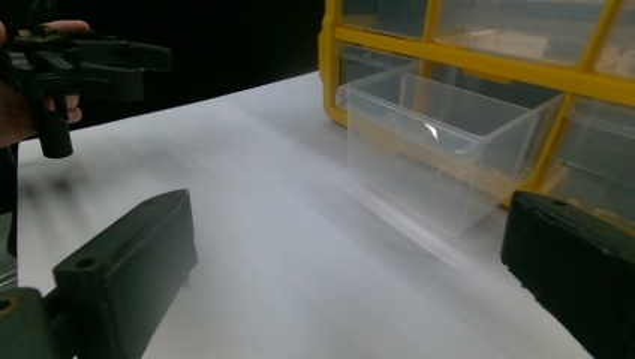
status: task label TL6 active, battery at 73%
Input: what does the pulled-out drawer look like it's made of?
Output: clear plastic
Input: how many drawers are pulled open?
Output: there is one drawer pulled open.
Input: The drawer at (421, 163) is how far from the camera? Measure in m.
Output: 0.221 meters.
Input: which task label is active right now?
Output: TL6
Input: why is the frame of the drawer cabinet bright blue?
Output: it's not blue, it's yellow
